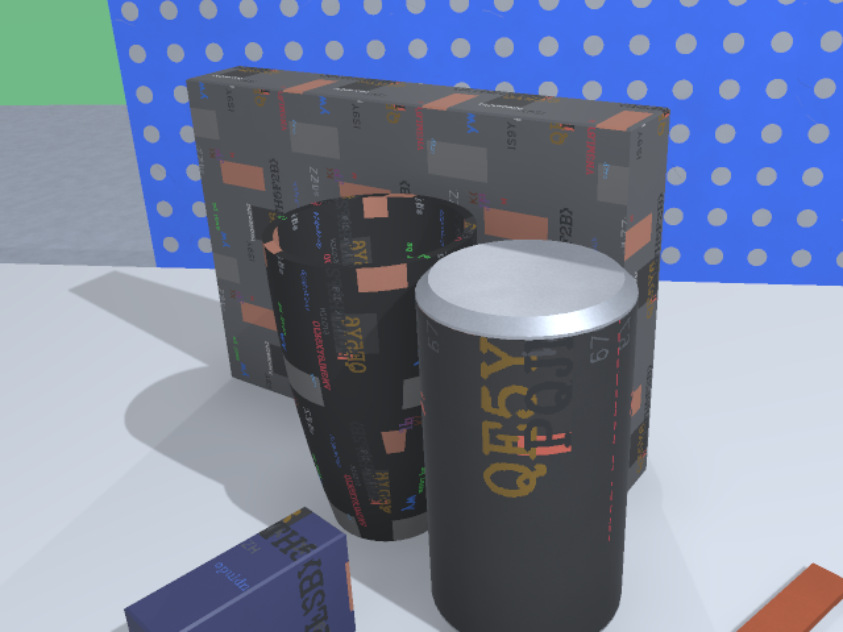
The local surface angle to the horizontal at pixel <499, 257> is 0 degrees.
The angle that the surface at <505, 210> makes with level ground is 90 degrees.
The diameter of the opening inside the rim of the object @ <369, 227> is 3 inches.
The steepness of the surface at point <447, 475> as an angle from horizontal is 90 degrees.
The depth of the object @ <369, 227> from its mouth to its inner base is 4 inches.
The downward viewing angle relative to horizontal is 25 degrees.
